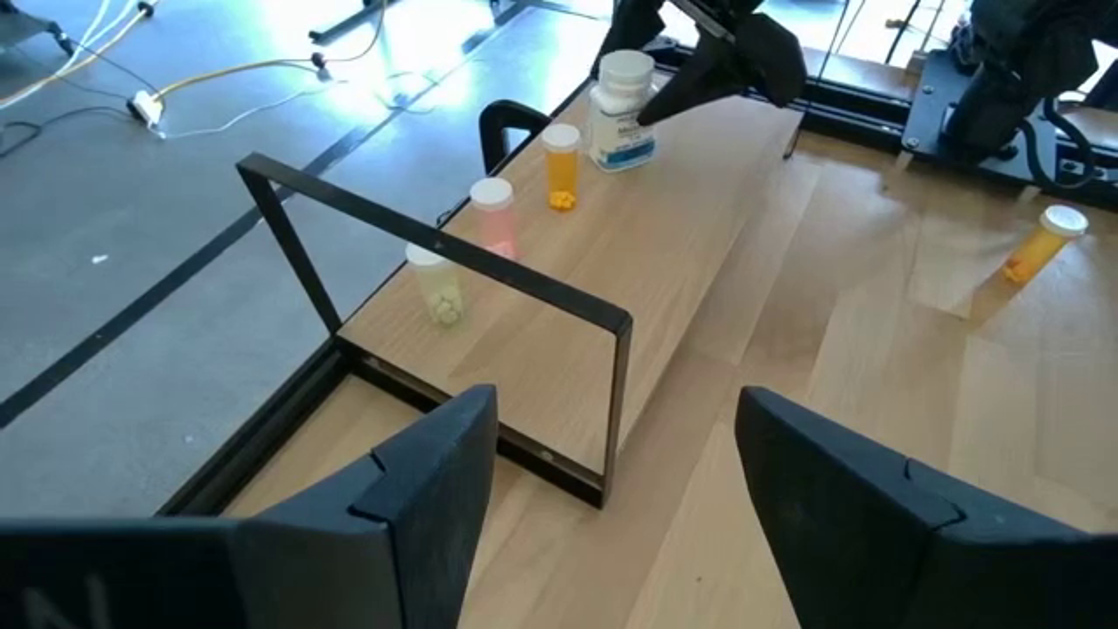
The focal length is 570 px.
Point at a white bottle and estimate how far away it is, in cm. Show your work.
Position in the image: (622, 140)
Edge pixels: (621, 51), (621, 168)
Size in pixels = 168 - 51 = 117 px
True size: about 8.9 cm
Distance from the camera = focal length * true size / size in pixels = 570 * 8.9 / 117 = 43.4 cm
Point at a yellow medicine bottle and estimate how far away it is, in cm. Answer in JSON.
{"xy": [1061, 228], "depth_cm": 40.0}
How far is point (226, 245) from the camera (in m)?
1.59
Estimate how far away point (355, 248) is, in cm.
158.0
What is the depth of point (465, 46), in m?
2.30
